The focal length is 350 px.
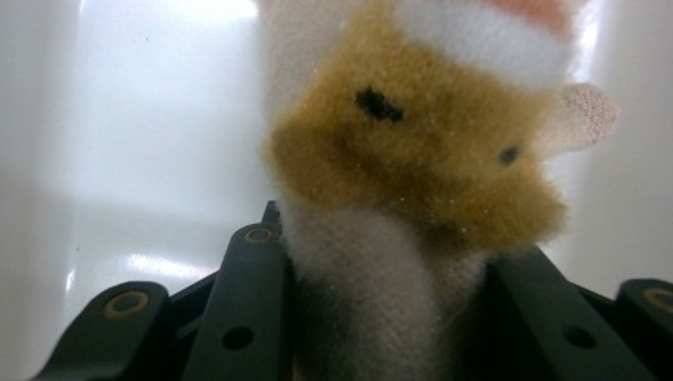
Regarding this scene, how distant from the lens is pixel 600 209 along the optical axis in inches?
5.86

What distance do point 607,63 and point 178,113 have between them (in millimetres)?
169

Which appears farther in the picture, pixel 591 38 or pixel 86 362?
pixel 591 38

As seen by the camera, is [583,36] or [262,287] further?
[583,36]

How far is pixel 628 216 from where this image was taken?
6.01 inches

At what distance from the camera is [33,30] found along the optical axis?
97 mm

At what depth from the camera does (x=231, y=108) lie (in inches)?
4.39

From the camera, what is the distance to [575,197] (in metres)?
0.145

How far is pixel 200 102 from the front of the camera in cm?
10.9

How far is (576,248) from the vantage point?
0.485ft

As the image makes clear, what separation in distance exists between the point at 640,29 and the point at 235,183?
0.177 m

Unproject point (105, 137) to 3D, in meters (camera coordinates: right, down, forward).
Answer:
(-0.070, -0.016, 0.104)

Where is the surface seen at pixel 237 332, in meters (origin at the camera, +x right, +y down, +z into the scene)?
(-0.016, 0.022, 0.054)

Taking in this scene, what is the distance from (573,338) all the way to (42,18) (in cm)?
14.7

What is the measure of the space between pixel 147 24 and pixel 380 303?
0.105m

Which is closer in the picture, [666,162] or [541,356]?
[541,356]

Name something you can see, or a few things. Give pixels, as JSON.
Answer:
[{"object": "plush toy", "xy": [413, 159]}]

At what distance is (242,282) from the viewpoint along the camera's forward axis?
0.210 feet
